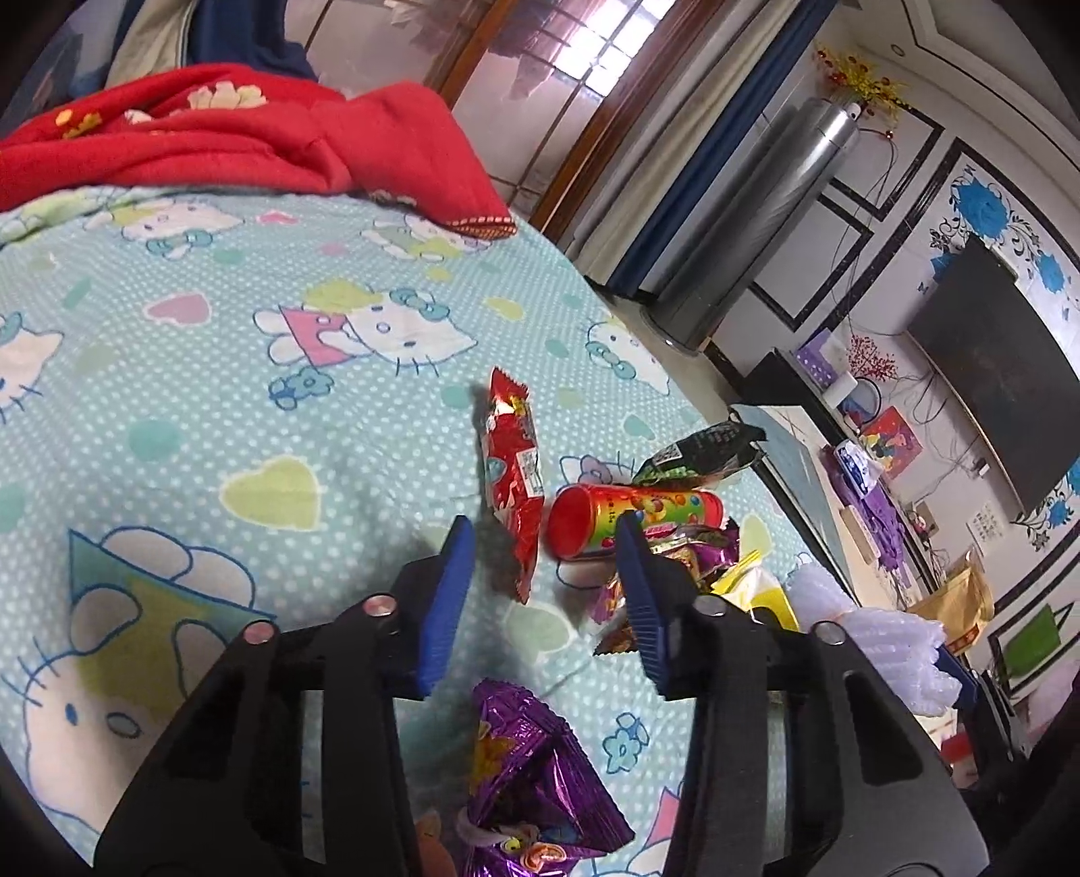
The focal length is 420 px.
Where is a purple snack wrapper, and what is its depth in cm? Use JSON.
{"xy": [530, 784], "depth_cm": 7.6}
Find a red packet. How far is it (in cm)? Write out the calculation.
Position in the image: (515, 488)
Edges: (486, 488), (541, 483)
Size in the image = sqrt((541 - 486)^2 + (488 - 483)^2) = 55 px
Physical size: about 2.3 cm
Depth = focal length * physical size / size in the image = 420 * 2.3 / 55 = 17.6 cm
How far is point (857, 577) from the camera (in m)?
0.65
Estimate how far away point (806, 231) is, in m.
1.83
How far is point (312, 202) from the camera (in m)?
0.27
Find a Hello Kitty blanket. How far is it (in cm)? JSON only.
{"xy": [241, 391], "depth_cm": 13.7}
